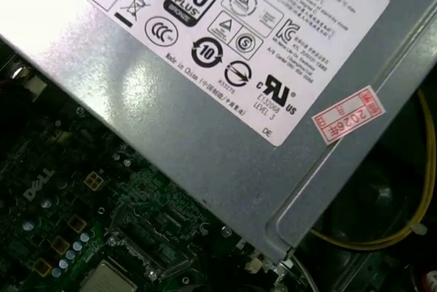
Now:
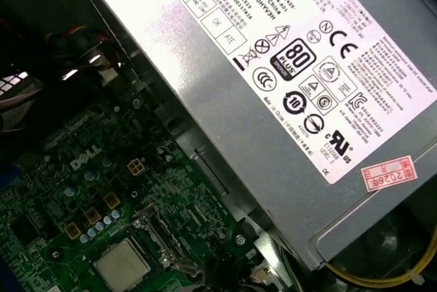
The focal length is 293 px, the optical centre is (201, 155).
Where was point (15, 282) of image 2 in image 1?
out of view
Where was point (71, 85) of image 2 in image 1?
out of view
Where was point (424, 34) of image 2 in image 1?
out of view
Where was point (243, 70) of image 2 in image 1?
[131, 26]
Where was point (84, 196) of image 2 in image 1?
[47, 226]
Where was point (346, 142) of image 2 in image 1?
[285, 87]
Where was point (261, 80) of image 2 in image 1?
[157, 33]
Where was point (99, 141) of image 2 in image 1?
[50, 162]
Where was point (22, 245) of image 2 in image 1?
out of view
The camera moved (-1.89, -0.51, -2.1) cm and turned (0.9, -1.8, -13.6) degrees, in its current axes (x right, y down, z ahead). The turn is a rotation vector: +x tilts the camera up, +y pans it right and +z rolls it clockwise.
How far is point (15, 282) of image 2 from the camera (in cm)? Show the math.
In image 1: out of view, so can't triangulate
Estimated depth ≈ 21.6 cm
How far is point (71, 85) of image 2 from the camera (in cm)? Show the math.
In image 1: out of view, so can't triangulate
Estimated depth ≈ 19.7 cm
